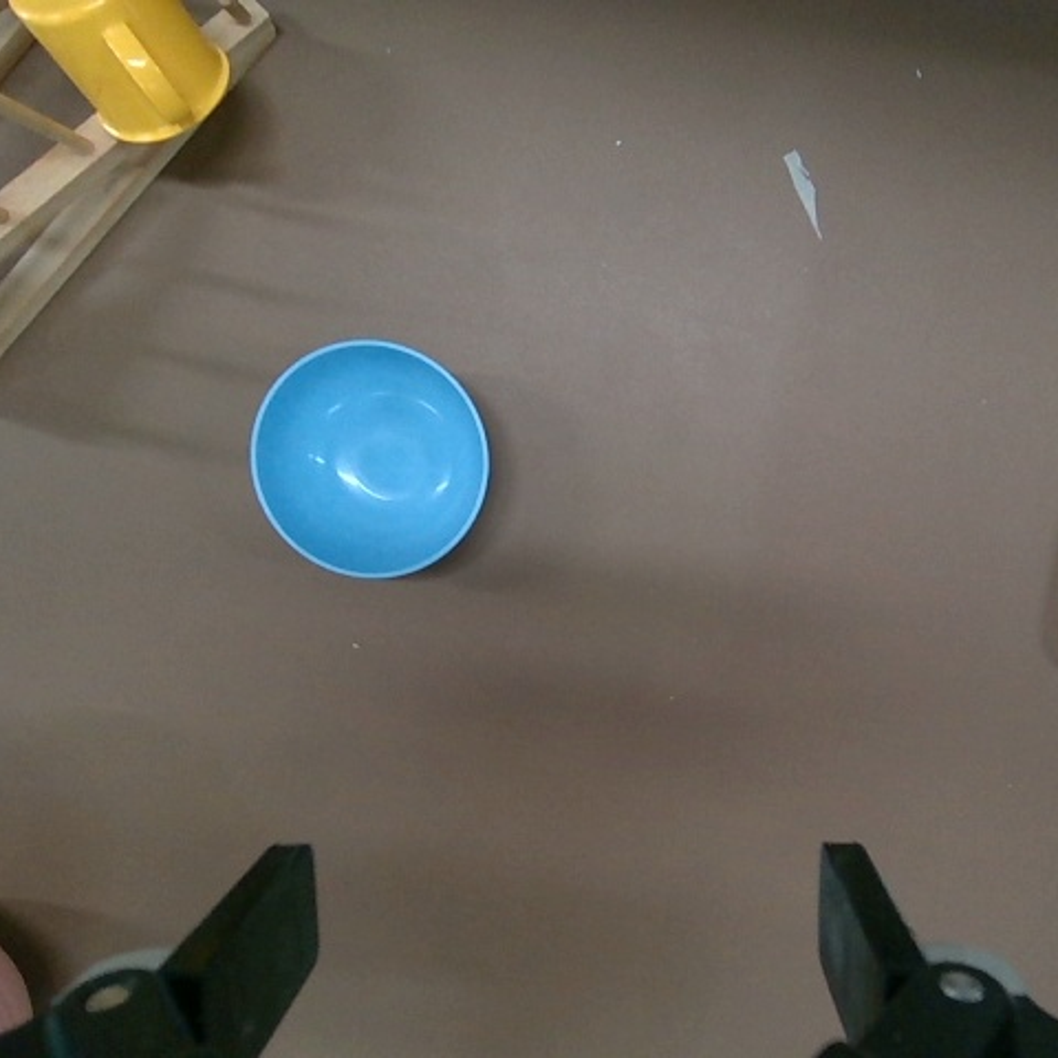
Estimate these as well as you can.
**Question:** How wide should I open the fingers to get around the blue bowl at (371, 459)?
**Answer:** 5.4 in.

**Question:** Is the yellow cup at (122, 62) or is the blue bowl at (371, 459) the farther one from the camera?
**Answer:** The blue bowl.

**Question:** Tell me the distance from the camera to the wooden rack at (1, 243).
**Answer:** 17.8 in.

